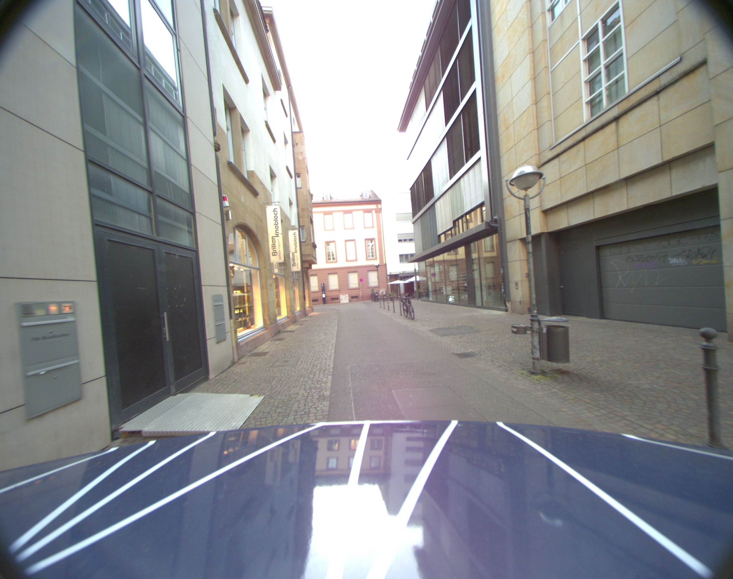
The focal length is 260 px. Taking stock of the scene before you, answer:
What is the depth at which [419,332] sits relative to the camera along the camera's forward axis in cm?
990

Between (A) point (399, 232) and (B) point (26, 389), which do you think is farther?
(A) point (399, 232)

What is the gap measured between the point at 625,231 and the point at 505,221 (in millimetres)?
4450

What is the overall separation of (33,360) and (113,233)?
2.30 meters

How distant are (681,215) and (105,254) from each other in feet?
34.9

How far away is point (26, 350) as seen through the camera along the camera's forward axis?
6.92 feet

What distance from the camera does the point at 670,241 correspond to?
624 cm

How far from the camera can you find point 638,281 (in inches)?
276

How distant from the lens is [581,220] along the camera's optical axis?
25.9ft

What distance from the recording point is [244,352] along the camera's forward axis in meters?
6.85

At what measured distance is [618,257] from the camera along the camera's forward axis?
24.5 ft

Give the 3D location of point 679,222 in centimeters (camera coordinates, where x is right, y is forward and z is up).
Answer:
(723, 596, 160)

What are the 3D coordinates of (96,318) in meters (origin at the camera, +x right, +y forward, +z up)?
(-2.92, 2.77, -0.28)

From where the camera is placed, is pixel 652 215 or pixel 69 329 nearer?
pixel 69 329

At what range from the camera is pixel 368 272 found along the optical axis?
35.6 meters

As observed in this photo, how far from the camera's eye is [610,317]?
7.81m

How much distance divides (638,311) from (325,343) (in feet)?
29.5

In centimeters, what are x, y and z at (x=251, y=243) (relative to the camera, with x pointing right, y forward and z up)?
(-384, 851, 160)

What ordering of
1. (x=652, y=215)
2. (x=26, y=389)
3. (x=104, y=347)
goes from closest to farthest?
1. (x=26, y=389)
2. (x=104, y=347)
3. (x=652, y=215)

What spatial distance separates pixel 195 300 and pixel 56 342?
2.30 meters

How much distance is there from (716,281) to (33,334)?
35.4ft

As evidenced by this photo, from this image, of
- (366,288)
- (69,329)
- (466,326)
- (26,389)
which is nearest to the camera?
(26,389)

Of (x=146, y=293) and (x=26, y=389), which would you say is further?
(x=146, y=293)
